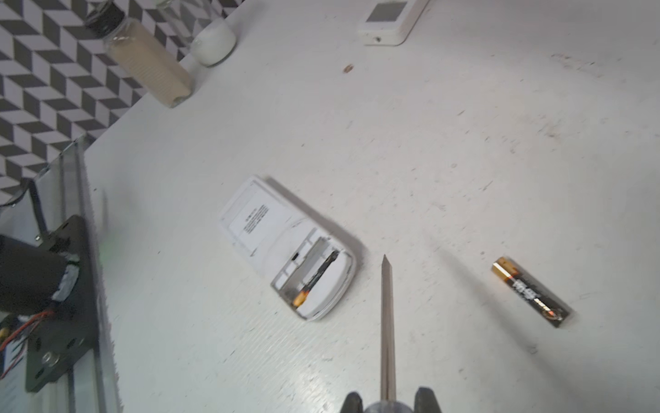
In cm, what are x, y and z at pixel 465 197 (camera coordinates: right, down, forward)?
(9.1, -0.5, 19.2)

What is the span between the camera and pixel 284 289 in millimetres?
210

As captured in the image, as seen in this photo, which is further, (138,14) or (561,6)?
(138,14)

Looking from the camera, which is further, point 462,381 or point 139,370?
point 139,370

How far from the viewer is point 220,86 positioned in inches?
17.54

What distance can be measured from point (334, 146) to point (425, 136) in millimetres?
82

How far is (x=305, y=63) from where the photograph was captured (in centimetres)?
37.4

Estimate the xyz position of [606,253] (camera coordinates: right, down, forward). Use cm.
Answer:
(14.4, 2.2, 13.6)

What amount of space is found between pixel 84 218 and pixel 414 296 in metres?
0.430

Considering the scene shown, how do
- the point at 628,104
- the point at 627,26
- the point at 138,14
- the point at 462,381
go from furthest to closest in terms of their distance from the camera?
the point at 138,14 → the point at 627,26 → the point at 628,104 → the point at 462,381

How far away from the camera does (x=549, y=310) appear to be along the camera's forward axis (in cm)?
13.6

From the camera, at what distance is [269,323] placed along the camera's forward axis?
0.721 ft

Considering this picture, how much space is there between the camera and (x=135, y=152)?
46.2 centimetres

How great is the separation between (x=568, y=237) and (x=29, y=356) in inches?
17.73

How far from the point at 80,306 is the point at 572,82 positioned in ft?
1.497

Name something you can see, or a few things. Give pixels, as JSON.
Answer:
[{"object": "screwdriver", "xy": [386, 329]}]

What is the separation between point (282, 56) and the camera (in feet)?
1.339

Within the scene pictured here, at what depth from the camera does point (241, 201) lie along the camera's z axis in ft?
0.921
